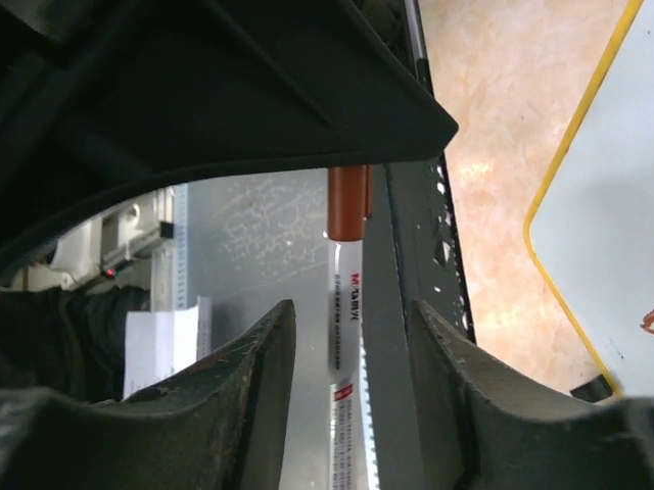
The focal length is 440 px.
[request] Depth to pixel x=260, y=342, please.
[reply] about 10.2cm
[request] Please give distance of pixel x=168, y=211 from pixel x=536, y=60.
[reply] about 64.2cm
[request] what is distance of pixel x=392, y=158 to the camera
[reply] about 11.8cm
